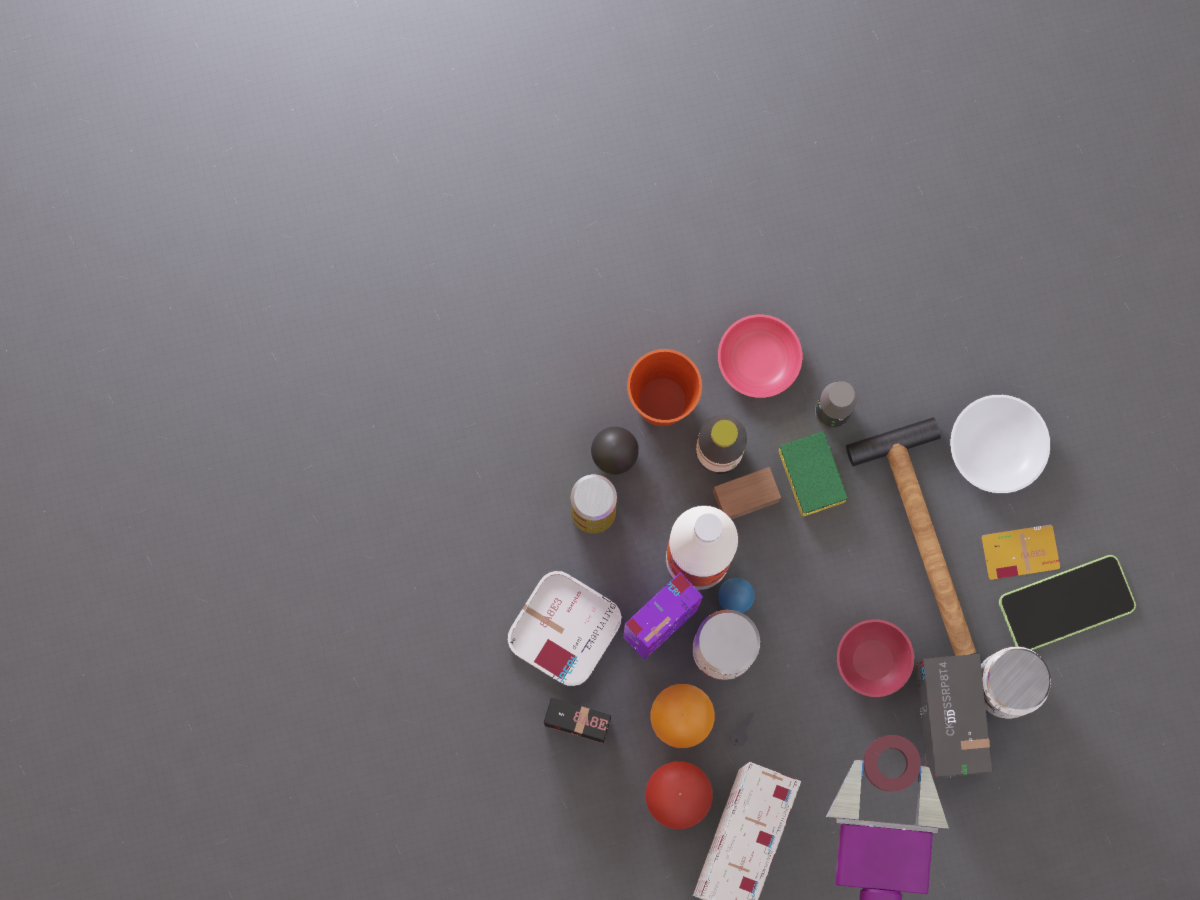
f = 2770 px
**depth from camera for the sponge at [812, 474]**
Estimated at 3.27 metres.

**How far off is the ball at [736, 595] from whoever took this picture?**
3.24 metres from the camera.

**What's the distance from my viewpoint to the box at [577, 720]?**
Maybe 3.17 metres.

